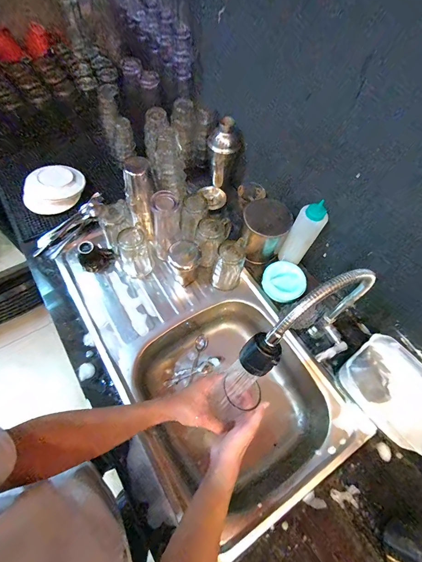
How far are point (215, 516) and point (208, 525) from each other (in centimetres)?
1.5

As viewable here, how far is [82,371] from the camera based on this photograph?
585 millimetres

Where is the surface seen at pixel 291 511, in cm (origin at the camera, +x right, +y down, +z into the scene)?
(14.3, 41.1, 49.9)

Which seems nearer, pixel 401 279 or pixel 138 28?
pixel 401 279

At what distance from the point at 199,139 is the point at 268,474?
2.778ft

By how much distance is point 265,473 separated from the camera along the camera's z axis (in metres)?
0.612

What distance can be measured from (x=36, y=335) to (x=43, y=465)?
1333 mm

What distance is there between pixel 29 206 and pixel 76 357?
44.6cm

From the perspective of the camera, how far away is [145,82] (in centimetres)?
81.1

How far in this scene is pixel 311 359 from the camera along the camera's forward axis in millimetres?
647

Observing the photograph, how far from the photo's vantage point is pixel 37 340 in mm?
1508

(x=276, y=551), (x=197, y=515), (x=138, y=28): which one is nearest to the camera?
(x=197, y=515)

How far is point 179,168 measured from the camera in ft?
2.153

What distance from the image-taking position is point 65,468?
392 mm

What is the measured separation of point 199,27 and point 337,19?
31.6 centimetres

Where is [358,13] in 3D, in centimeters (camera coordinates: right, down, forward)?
(27.6, -50.1, 54.4)

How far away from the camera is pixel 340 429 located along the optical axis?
0.566m

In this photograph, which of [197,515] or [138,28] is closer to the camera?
[197,515]

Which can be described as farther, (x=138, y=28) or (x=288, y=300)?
(x=138, y=28)

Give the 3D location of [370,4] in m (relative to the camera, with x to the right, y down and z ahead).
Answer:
(0.290, -0.503, 0.529)

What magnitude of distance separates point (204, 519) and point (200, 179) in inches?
32.26

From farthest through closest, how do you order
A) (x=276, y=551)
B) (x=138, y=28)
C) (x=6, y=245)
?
(x=6, y=245) → (x=138, y=28) → (x=276, y=551)

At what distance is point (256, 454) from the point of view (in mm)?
643
